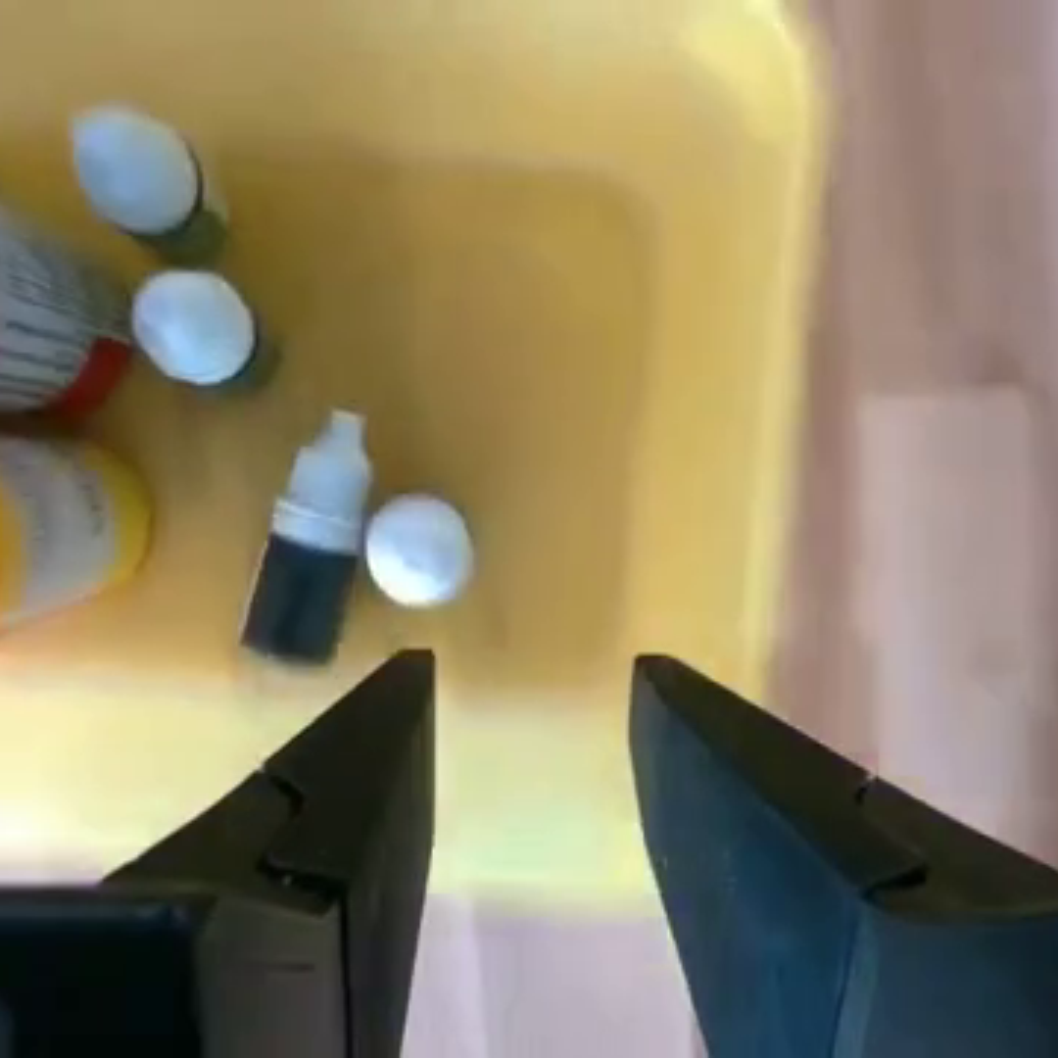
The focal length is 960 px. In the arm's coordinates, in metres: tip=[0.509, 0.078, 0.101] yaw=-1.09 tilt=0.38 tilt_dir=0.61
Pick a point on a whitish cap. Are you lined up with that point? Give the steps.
Whitish cap: at (418, 548)
Going straight down, the gripper lands at: (535, 642)
Gap right in the image ≈ -0.021 m
Gap up in the image ≈ 0.020 m
Image right, in the arm's axes = (cos(yaw), sin(yaw)) = (cos(-1.09), sin(-1.09)) = (0.462, -0.887)
Image up, in the arm's axes = (-sin(yaw), cos(yaw)) = (0.887, 0.462)
Move = gap right · image right + gap up · image up = -0.021 · (0.462, -0.887) + 0.020 · (0.887, 0.462) = (0.008, 0.028) m
Goal = tip + move = (0.509, 0.078) + (0.008, 0.028) = (0.517, 0.106) m
Distance to move = √(0.008² + 0.028²) = 0.029 m
Lined up (within 0.02 m)? 0.029 ≥ 0.02, so no
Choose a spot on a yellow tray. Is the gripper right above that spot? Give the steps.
Yellow tray: at (518, 171)
Going straight down, the gripper lands at: (535, 642)
Gap right in the image ≈ -0.003 m
Gap up in the image ≈ 0.095 m
Image right, in the arm's axes = (cos(yaw), sin(yaw)) = (cos(-1.09), sin(-1.09)) = (0.462, -0.887)
Image up, in the arm's axes = (-sin(yaw), cos(yaw)) = (0.887, 0.462)
Move = gap right · image right + gap up · image up = -0.003 · (0.462, -0.887) + 0.095 · (0.887, 0.462) = (0.083, 0.047) m
Goal = tip + move = (0.509, 0.078) + (0.083, 0.047) = (0.592, 0.125) m
Distance to move = √(0.083² + 0.047²) = 0.095 m
Lined up (within 0.02 m)? 0.095 ≥ 0.02, so no
